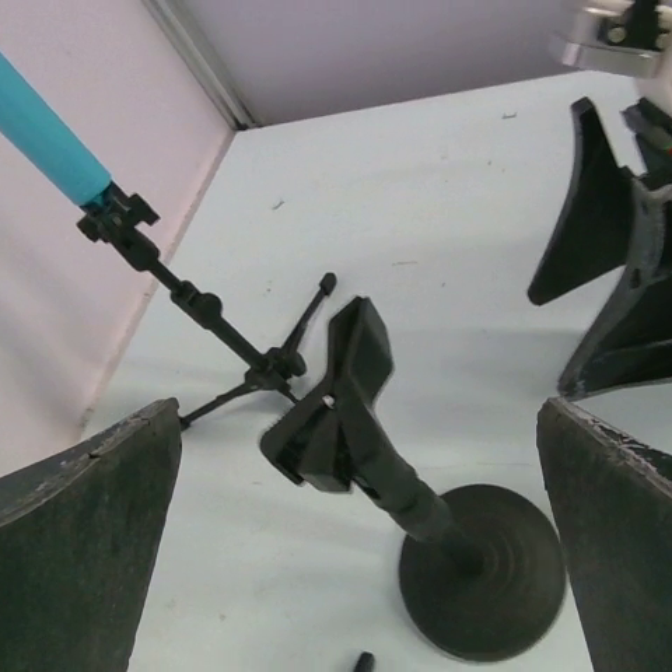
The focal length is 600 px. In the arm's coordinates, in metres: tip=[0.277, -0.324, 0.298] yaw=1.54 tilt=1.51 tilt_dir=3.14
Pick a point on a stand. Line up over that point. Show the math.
Stand: pixel (482, 574)
Going straight down, the gripper lands at: (556, 626)
Gap right in the image ≈ -0.038 m
Gap up in the image ≈ 0.031 m
Image right, in the arm's axes = (cos(yaw), sin(yaw)) = (cos(1.54), sin(1.54)) = (0.031, 1.000)
Image up, in the arm's axes = (-sin(yaw), cos(yaw)) = (-1.000, 0.031)
Move = gap right * image right + gap up * image up = -0.038 * (0.031, 1.000) + 0.031 * (-1.000, 0.031) = (-0.032, -0.037) m
Goal = tip + move = (0.277, -0.324) + (-0.032, -0.037) = (0.245, -0.361) m
Distance to move = sqrt((-0.032)^2 + (-0.037)^2) = 0.049 m
Lined up to begin with (within 0.02 m)? 0.049 >= 0.02, so no
